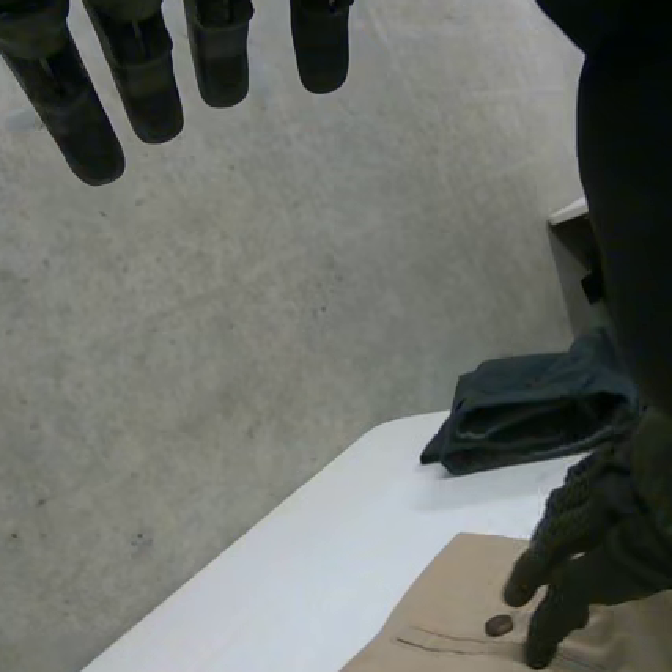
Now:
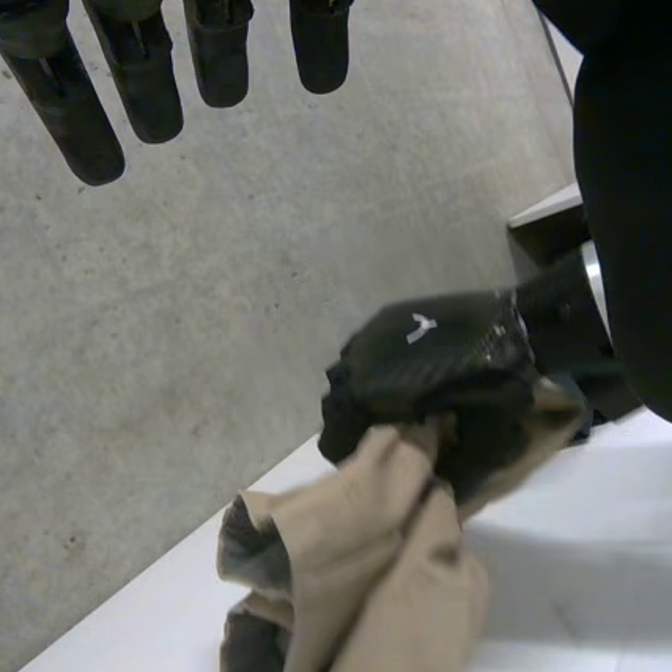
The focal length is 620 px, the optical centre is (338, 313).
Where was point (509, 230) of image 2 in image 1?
[549, 227]
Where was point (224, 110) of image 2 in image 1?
[269, 121]
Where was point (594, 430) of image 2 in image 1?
hidden
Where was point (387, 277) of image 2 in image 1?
[430, 278]
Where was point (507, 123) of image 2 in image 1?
[546, 119]
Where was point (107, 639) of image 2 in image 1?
[176, 630]
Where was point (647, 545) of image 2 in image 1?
out of view
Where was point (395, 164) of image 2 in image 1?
[436, 166]
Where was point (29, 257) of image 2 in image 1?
[93, 269]
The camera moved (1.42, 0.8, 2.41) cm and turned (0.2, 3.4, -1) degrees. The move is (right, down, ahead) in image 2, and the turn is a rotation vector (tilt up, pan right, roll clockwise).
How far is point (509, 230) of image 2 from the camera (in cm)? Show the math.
Same point in image 1: (549, 227)
Lens distortion: small
Corrected for the turn = (549, 227) rotated by (-0.2, -3.4, 1) degrees = (510, 234)
Shift in y = 234 − 230 = 4 px, too small to triangulate
Depth by eye ≈ 175.9 cm
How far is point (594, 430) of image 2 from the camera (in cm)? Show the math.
Same point in image 1: hidden, so can't triangulate
Depth by eye ≈ 58.5 cm
